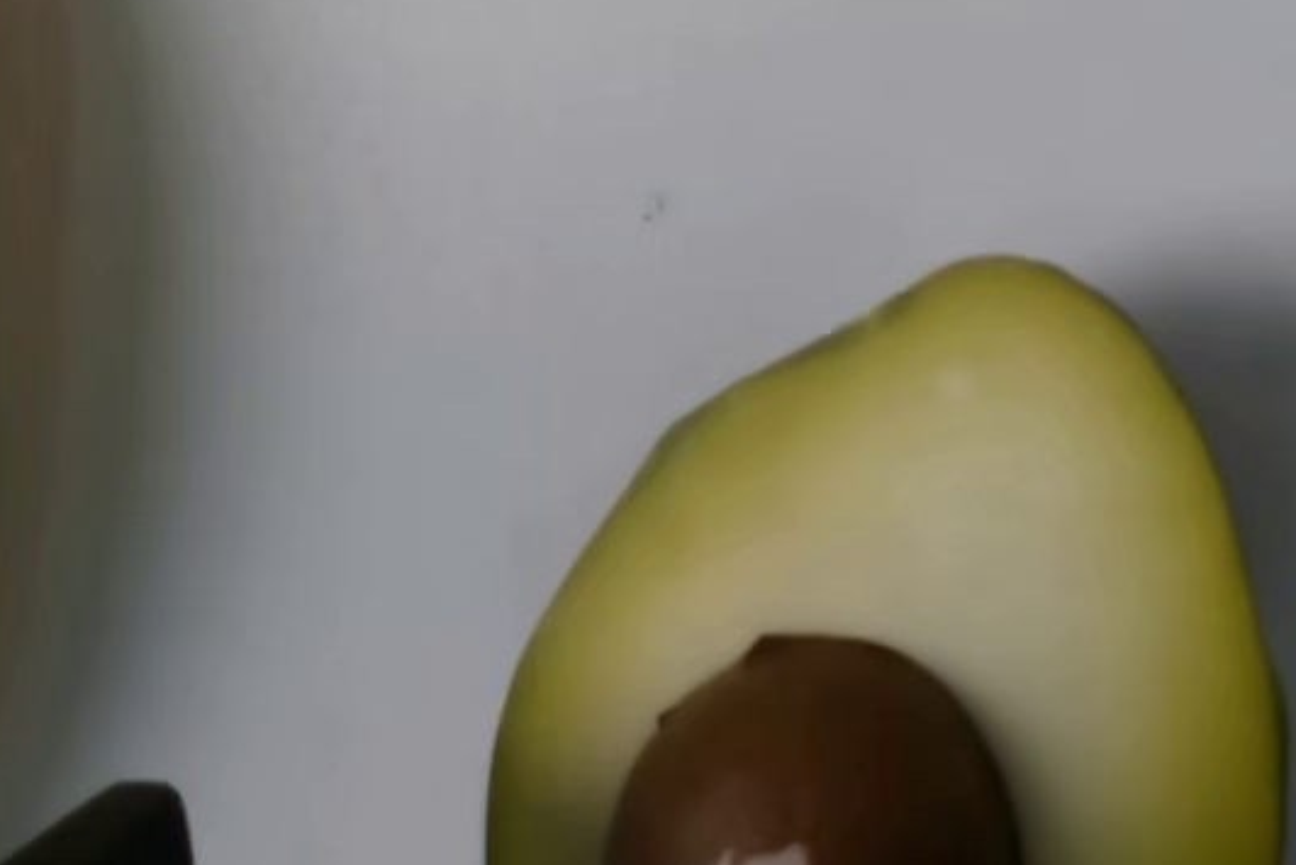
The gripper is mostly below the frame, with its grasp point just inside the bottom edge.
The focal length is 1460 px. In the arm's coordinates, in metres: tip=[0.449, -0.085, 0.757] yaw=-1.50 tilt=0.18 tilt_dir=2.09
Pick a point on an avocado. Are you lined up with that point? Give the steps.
Avocado: pixel (909, 695)
Going straight down, the gripper lands at: (766, 838)
Gap right in the picture ≈ 0.011 m
Gap up in the picture ≈ 0.019 m
Picture right, in the arm's axes = (cos(yaw), sin(yaw)) = (cos(-1.50), sin(-1.50)) = (0.071, -0.997)
Picture up, in the arm's axes = (-sin(yaw), cos(yaw)) = (0.997, 0.071)
Move = gap right × picture right + gap up × picture up = 0.011 × (0.071, -0.997) + 0.019 × (0.997, 0.071) = (0.020, -0.010) m
Target = tip + move = (0.449, -0.085) + (0.020, -0.010) = (0.469, -0.095) m
Distance to move = √(0.020² + (-0.010)²) = 0.022 m
Lined up (within 0.02 m)? 0.022 ≥ 0.02, so no
